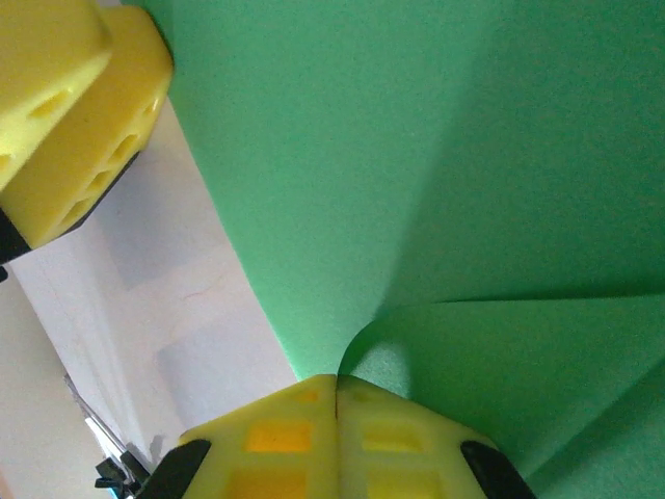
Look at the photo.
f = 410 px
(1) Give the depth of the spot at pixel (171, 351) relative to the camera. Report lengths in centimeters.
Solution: 18.5 cm
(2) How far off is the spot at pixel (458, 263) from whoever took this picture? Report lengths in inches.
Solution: 2.5 in
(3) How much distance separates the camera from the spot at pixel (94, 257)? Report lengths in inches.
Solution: 8.2 in
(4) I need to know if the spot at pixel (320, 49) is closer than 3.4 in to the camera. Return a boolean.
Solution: True
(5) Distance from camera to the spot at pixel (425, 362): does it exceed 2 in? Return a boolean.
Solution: True
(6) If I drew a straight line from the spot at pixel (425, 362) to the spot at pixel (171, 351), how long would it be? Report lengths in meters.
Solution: 0.143 m
